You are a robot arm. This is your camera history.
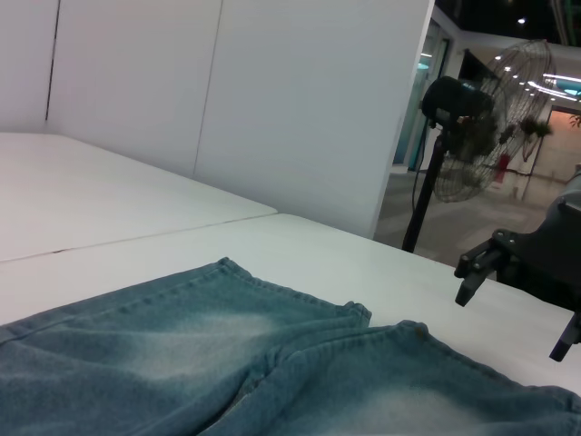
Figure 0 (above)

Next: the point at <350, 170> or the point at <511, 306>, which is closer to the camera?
point at <511, 306>

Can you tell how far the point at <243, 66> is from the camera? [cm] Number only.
105.7

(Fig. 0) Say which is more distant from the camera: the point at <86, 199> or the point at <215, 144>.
point at <215, 144>

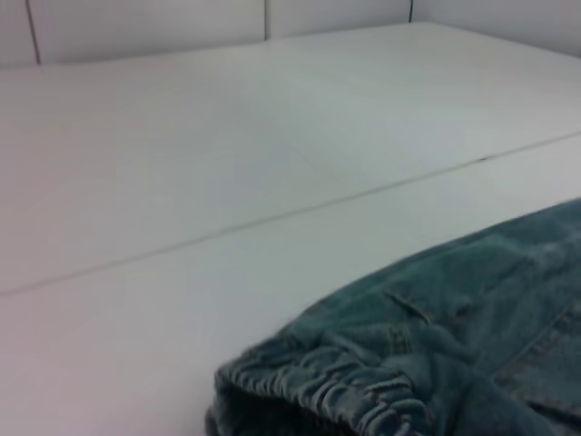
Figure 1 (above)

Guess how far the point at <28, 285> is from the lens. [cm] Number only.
36.6

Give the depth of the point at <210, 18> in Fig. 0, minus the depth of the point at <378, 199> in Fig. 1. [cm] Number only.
59.5

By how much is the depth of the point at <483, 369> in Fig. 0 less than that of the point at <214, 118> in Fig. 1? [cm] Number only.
16.6

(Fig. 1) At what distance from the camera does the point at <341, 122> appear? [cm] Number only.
65.3

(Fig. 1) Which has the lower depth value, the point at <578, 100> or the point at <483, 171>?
point at <483, 171>

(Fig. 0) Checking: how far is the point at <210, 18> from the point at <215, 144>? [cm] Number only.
24.1

